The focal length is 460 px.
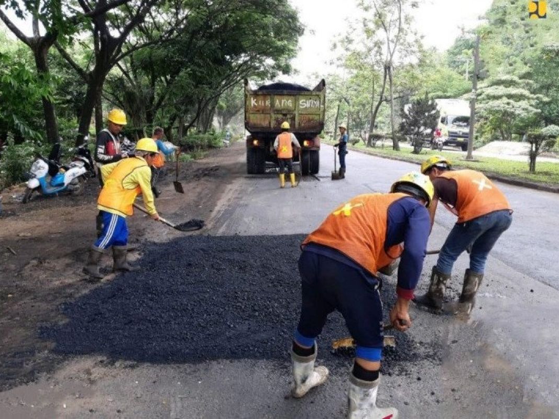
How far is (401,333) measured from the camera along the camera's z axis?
3.47 m

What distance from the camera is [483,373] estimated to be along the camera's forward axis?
300cm

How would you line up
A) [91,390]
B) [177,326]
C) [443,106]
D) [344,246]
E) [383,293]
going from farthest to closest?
1. [443,106]
2. [383,293]
3. [177,326]
4. [91,390]
5. [344,246]

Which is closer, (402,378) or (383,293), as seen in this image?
(402,378)

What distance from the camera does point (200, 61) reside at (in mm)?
17764

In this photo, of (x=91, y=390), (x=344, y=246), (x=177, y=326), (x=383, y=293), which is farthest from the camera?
(x=383, y=293)

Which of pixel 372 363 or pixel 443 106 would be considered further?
pixel 443 106

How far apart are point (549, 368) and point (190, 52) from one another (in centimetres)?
1678

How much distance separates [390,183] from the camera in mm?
11508

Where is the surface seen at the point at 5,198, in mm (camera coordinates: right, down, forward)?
(-5294, -207, 8796)

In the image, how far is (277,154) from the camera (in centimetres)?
1120

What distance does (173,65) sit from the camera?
57.2 ft

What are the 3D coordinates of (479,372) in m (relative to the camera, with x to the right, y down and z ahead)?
(1.30, 1.06, 3.01)

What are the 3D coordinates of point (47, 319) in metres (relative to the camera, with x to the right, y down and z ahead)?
(-1.87, 0.89, 3.67)

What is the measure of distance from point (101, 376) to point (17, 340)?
912 millimetres

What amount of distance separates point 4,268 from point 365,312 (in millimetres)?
4329

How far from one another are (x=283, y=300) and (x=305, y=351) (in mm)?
1301

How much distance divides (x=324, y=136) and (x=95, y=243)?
50181 millimetres

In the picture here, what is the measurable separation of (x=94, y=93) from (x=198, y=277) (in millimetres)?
7954

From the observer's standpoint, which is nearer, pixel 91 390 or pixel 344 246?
pixel 344 246

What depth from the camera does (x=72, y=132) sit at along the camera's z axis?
1283 cm

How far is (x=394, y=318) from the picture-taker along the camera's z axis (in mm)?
2464

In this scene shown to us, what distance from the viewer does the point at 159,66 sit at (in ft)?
57.9
